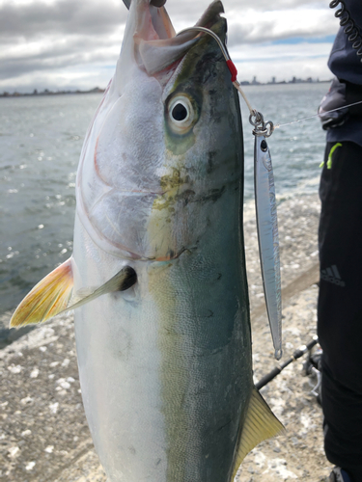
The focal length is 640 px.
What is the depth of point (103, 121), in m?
0.384
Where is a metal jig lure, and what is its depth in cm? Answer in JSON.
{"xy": [262, 205], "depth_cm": 38.1}
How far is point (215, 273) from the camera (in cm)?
39.0
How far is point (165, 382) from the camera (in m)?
0.391
